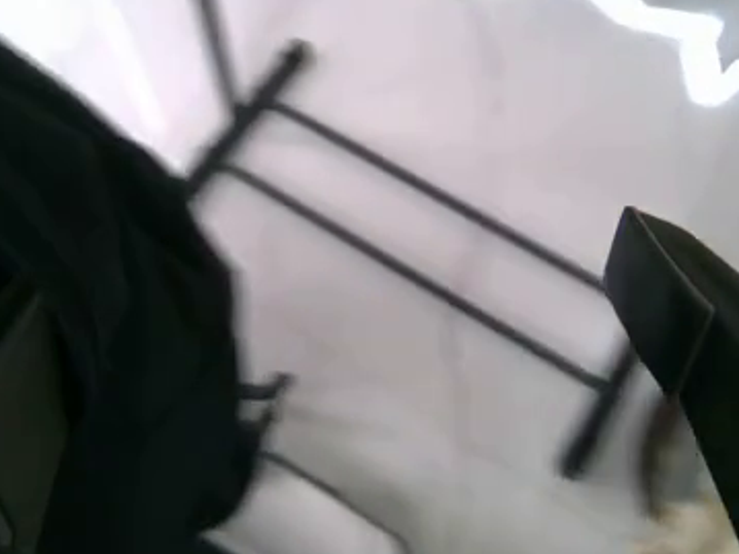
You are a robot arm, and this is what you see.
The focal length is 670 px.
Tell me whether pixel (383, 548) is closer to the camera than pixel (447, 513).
yes
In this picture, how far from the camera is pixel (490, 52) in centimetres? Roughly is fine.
117 cm
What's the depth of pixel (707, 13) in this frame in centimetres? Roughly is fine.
115 cm
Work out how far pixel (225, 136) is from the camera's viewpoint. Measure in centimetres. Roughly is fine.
106 cm
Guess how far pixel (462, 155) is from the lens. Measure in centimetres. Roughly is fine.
111 cm
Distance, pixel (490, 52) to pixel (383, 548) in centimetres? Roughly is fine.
85 cm
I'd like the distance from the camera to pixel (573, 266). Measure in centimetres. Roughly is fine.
105 cm
